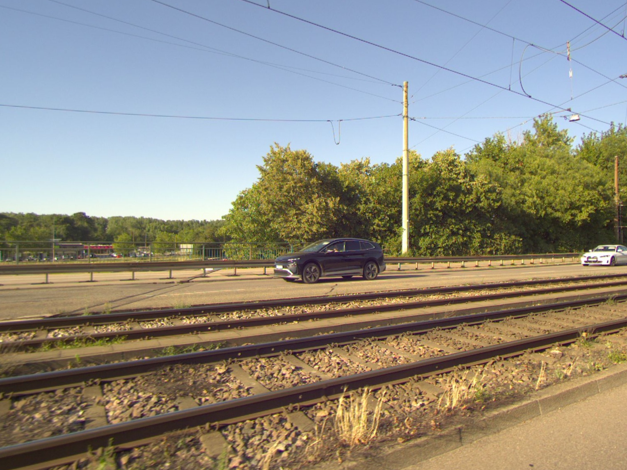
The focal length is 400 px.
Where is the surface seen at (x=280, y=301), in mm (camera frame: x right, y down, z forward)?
(-665, 1316, 8330)

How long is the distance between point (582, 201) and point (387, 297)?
40.0 m

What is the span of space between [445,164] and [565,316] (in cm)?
2819

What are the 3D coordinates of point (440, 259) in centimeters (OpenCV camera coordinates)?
(851, 159, 2681)

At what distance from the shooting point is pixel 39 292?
10.8 meters

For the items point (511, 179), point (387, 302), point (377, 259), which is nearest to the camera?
point (387, 302)

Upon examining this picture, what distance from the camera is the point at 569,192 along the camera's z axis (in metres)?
39.5

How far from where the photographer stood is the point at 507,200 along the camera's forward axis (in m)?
33.5

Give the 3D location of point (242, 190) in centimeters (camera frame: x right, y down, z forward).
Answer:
(-500, -307, 2876)

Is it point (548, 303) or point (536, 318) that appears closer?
point (536, 318)

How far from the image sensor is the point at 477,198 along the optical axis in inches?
1259

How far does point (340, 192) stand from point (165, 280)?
17.1 metres

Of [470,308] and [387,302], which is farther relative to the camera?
[387,302]

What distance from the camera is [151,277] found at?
1487cm

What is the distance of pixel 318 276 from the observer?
15242mm

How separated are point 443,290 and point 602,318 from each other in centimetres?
434

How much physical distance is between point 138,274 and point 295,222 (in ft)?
40.0

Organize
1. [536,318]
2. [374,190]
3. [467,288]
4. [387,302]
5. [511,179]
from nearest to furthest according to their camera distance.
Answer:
[536,318], [387,302], [467,288], [374,190], [511,179]

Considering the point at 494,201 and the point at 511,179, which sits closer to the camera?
the point at 494,201

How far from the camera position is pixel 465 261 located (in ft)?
84.2

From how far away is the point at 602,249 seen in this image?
27019mm

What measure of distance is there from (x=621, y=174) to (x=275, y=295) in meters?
62.1

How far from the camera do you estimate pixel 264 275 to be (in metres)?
16.2
